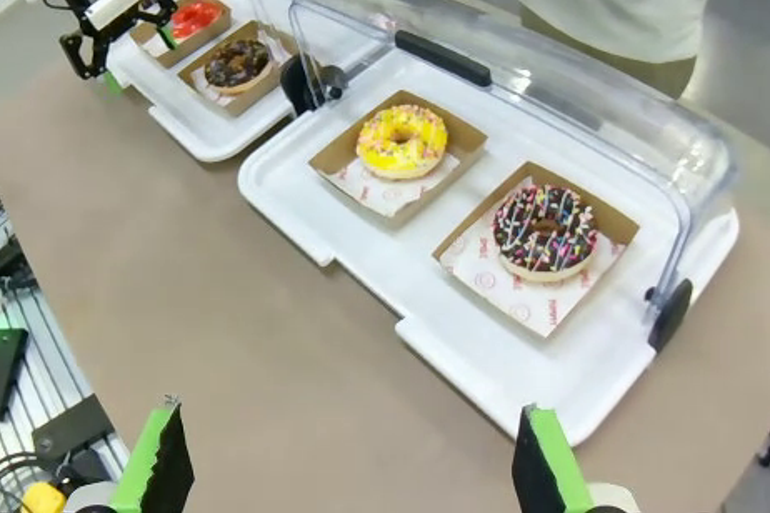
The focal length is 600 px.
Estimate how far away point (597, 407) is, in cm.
41.2
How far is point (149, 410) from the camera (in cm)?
55.1
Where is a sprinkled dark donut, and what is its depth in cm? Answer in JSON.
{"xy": [237, 62], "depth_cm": 78.8}
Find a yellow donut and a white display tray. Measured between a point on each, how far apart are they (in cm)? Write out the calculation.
Yellow donut: pixel (404, 140), depth ≈ 62.5 cm
White display tray: pixel (577, 373), depth ≈ 44.7 cm
Gap across the image ≈ 24.4 cm
Depth gap = 62.5 − 44.7 = 17.8 cm
Distance = √(gap across the image² + depth gap²) = √(24.4² + 17.8²) = 30.2 cm
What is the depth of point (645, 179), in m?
0.342
